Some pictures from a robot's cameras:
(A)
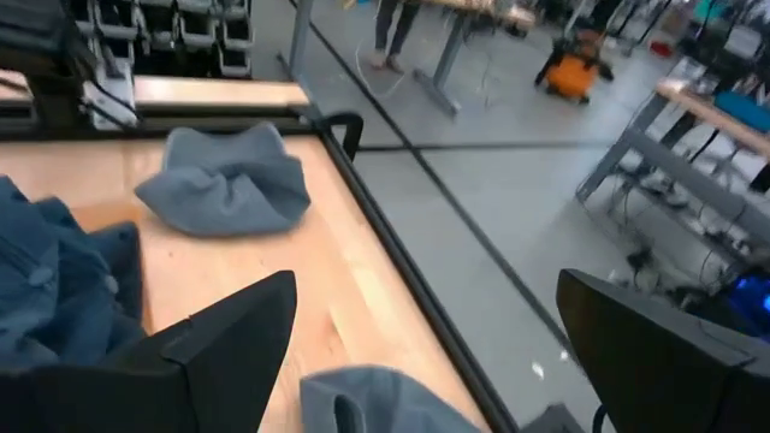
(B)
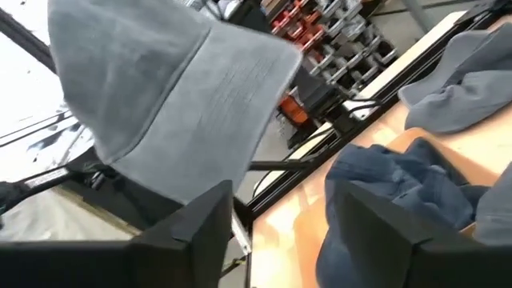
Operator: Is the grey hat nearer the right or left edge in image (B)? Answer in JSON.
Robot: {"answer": "right"}
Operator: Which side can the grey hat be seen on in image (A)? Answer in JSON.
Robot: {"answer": "left"}
